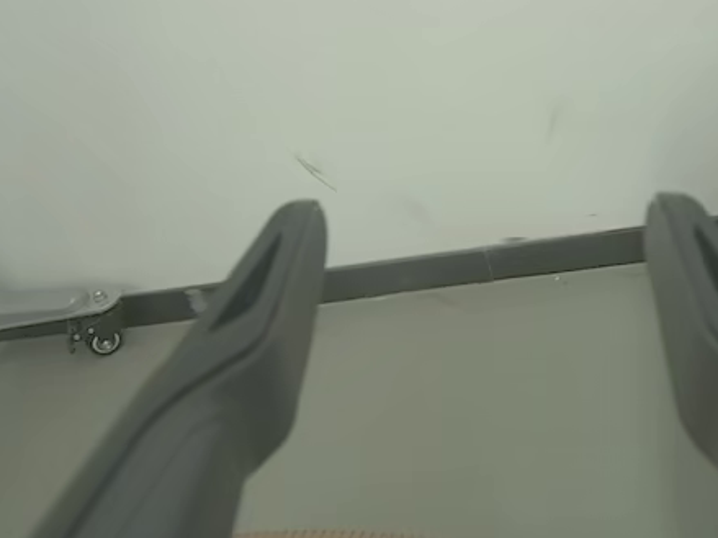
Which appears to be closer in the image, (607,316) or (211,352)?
(211,352)

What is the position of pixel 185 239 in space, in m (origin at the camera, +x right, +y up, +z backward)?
(-0.201, 0.036, -0.989)

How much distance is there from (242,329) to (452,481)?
2.255 feet

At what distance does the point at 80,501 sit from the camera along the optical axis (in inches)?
2.94

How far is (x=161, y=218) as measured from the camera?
97.8 cm

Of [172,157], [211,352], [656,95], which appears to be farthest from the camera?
[172,157]

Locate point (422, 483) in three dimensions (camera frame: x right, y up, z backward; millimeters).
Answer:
(62, -198, -752)

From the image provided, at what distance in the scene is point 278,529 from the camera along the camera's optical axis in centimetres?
76.2

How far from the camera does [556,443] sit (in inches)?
29.14

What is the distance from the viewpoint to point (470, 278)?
3.088ft

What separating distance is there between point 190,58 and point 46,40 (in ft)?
0.502

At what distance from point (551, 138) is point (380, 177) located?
0.626 ft

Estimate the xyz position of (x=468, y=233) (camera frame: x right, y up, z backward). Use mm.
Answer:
(127, 42, -908)

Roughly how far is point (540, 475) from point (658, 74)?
39.5cm

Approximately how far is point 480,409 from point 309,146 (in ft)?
1.090

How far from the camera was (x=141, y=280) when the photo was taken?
40.95 inches

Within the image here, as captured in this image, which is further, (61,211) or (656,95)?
(61,211)

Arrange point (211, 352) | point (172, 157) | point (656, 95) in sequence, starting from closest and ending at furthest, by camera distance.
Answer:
point (211, 352) → point (656, 95) → point (172, 157)

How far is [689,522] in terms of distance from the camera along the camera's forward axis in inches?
24.95

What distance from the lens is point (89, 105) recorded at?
905 millimetres

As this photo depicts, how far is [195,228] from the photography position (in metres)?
0.977

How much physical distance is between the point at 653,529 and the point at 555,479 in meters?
0.097
